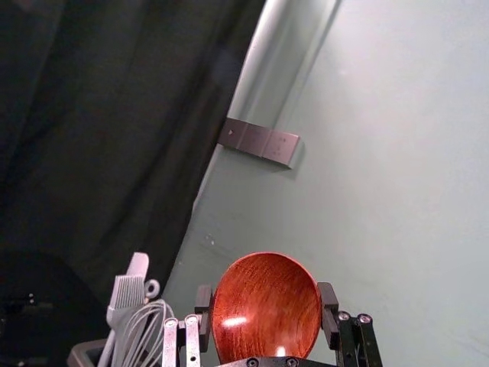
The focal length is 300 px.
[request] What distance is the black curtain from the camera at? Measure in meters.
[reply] Around 0.777 m.
